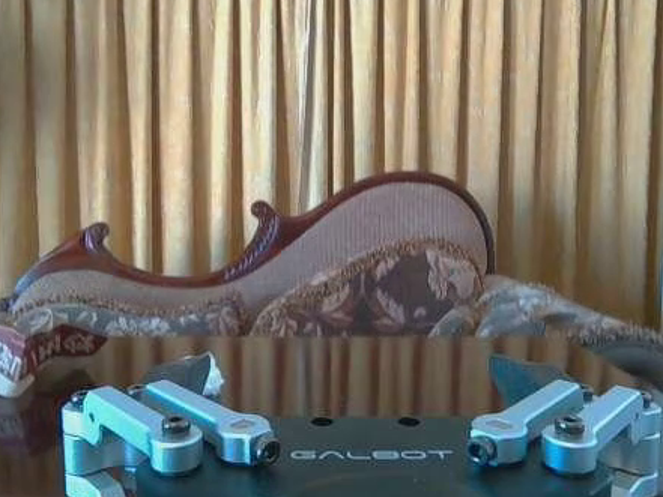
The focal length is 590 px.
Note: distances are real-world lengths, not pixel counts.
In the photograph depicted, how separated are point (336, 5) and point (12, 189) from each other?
63.33 inches

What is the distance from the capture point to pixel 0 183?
2.49 m

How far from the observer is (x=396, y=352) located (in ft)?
2.58

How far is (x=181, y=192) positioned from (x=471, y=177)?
127.4cm

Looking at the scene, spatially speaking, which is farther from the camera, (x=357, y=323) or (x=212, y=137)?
(x=212, y=137)

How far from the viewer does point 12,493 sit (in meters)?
0.43

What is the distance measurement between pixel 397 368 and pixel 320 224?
1.34m

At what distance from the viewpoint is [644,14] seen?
2584 millimetres

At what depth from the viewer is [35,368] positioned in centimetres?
64.3

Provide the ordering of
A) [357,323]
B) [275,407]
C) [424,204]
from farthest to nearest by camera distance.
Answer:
1. [424,204]
2. [357,323]
3. [275,407]

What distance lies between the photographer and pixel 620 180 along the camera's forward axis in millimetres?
2668

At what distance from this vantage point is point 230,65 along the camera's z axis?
2480 millimetres

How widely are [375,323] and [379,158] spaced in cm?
106.4

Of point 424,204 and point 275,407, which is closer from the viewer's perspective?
point 275,407

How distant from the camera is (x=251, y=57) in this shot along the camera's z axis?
248.1 centimetres

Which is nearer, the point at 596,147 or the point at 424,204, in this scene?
the point at 424,204

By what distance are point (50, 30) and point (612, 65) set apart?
2.46m

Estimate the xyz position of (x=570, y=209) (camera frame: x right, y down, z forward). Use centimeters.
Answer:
(106.7, -17.5, 262.9)

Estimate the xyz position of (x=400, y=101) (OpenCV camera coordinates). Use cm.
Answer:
(30.6, -65.2, 258.3)

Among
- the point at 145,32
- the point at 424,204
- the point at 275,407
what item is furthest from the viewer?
the point at 145,32

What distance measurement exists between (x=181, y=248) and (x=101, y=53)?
2.941ft

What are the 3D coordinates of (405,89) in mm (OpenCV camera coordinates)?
(325, -703, 2574)

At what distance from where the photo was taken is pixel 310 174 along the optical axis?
2.54 meters
